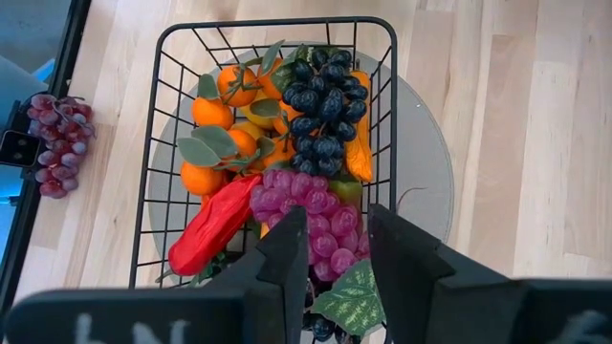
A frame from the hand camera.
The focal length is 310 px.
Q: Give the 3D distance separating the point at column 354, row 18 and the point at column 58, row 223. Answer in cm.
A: 46.2
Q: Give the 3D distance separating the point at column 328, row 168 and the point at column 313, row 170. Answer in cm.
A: 1.4
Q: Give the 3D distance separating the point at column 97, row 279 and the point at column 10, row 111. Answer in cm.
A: 25.0
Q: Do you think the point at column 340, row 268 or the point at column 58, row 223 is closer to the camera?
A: point at column 340, row 268
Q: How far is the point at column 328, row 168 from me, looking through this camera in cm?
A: 26.7
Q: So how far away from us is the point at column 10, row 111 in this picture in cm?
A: 40.4
